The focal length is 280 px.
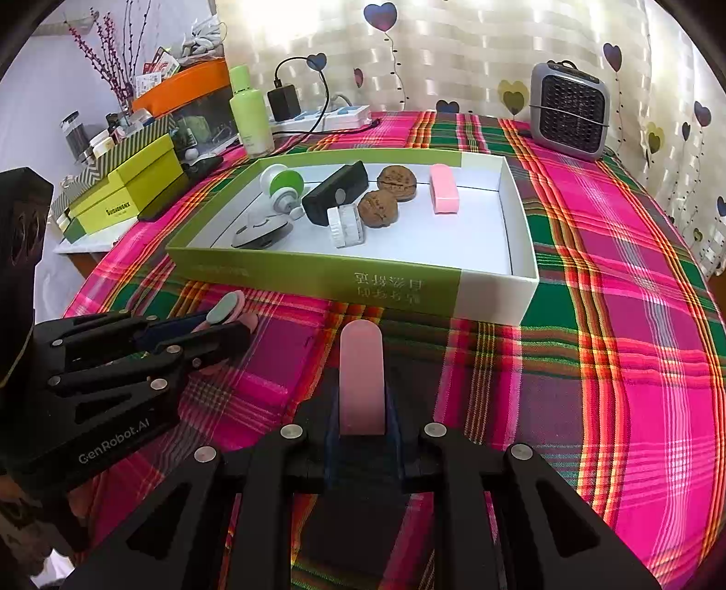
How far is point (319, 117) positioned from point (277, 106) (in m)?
0.098

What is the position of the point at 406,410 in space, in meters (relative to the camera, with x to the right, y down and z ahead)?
(0.015, 0.038, 0.088)

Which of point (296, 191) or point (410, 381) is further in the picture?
point (296, 191)

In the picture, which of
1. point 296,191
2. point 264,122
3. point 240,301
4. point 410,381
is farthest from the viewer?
point 264,122

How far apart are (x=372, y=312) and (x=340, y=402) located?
0.200ft

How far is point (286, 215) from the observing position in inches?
9.21

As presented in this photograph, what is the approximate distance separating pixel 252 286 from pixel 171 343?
0.075 meters

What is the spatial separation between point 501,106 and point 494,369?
1.793ft

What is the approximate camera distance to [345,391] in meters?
0.104

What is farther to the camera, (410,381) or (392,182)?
(392,182)

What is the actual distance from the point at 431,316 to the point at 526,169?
230 millimetres

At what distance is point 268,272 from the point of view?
15.8 cm

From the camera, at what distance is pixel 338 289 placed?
152 millimetres

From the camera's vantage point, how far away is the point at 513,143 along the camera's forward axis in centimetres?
31.2

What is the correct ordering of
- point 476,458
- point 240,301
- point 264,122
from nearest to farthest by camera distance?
point 476,458
point 240,301
point 264,122

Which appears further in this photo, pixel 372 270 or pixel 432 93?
pixel 432 93

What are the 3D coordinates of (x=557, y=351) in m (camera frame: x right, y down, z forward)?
(0.101, 0.028, 0.120)

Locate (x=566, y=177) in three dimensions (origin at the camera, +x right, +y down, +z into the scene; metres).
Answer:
(0.229, -0.135, 0.239)

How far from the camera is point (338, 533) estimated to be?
3.25 inches

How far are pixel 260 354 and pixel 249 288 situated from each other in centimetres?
5.4

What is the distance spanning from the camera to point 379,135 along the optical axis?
0.352 meters

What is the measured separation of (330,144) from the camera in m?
0.344

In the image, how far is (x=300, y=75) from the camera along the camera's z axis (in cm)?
47.7
